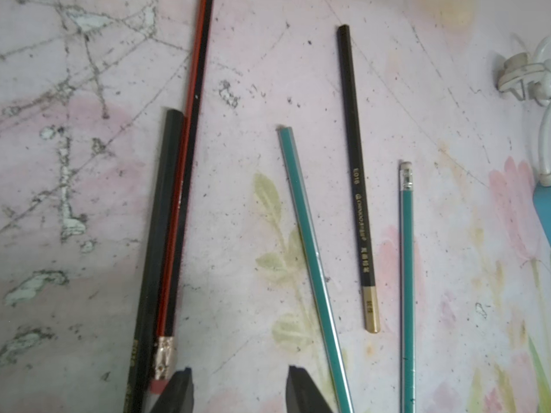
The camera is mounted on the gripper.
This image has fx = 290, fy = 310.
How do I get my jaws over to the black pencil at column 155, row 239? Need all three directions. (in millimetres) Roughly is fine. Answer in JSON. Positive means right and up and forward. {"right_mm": -33, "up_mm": 30, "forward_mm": 38}
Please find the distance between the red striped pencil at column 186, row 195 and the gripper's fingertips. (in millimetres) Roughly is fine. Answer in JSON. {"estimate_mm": 72}
